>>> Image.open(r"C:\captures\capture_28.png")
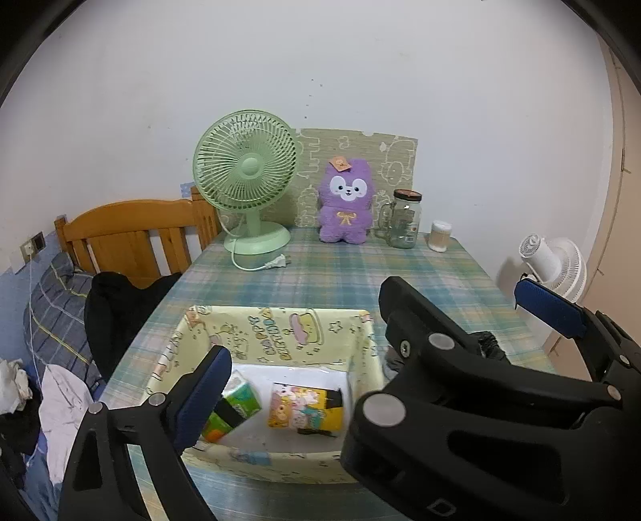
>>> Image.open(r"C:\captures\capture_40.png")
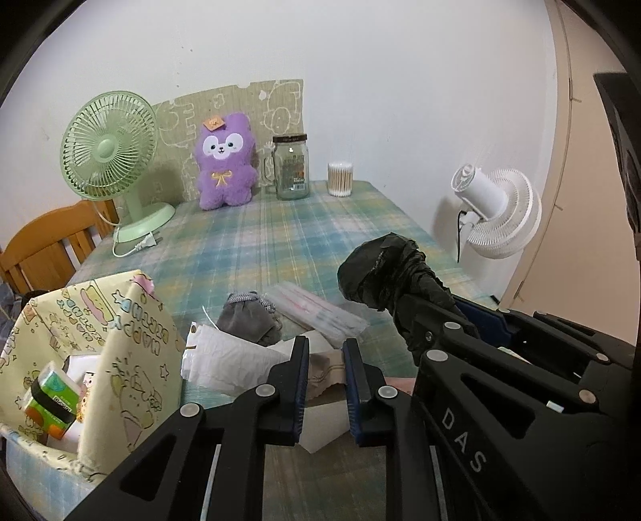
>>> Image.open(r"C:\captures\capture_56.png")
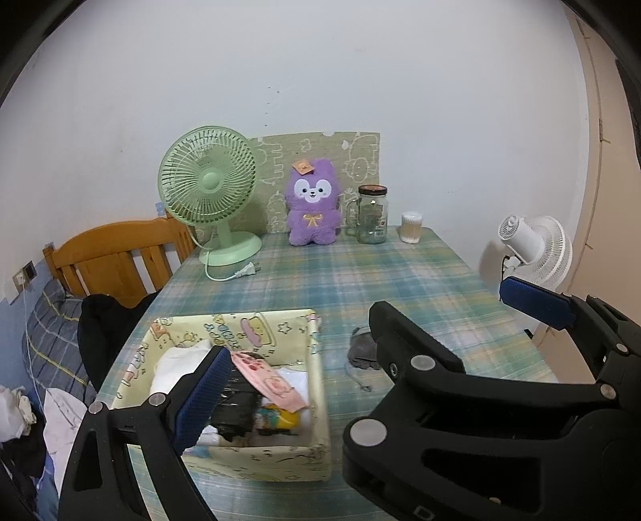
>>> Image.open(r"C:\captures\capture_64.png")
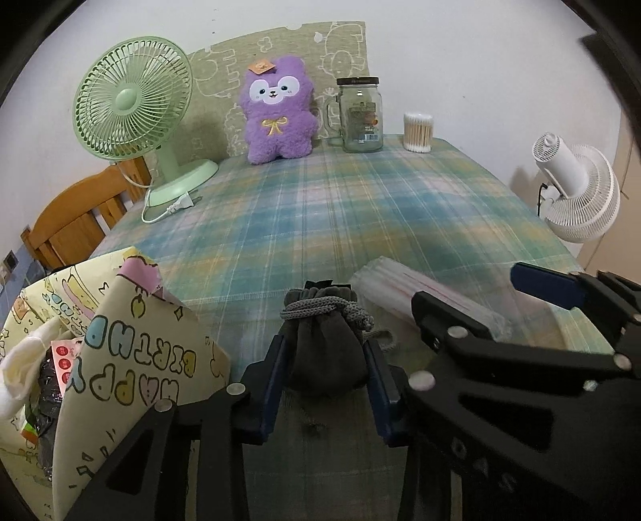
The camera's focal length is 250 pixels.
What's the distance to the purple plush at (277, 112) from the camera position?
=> ~34.4 cm
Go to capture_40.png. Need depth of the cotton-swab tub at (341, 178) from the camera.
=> ~50.3 cm
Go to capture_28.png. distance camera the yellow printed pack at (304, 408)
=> ~21.9 cm
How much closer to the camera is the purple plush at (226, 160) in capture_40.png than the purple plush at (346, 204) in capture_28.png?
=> 12.6 cm
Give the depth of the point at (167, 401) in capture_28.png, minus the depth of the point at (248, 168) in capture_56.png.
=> -39.6 cm
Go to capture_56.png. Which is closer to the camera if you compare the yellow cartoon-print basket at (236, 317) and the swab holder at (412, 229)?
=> The yellow cartoon-print basket
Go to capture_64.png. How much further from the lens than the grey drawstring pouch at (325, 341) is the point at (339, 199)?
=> ~16.8 cm
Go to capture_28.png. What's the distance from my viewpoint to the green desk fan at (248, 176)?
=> ~42.4 cm
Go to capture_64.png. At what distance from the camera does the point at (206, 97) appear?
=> ~37.7 cm
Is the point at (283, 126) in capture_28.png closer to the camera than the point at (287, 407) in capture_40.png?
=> No
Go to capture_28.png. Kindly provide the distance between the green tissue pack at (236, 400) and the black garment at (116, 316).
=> ~68.5 cm
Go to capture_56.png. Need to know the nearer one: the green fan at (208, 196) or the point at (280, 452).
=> The point at (280, 452)
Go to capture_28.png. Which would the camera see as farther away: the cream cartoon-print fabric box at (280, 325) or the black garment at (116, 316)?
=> The black garment
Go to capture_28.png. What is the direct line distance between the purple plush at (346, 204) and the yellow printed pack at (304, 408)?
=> ~47.3 cm
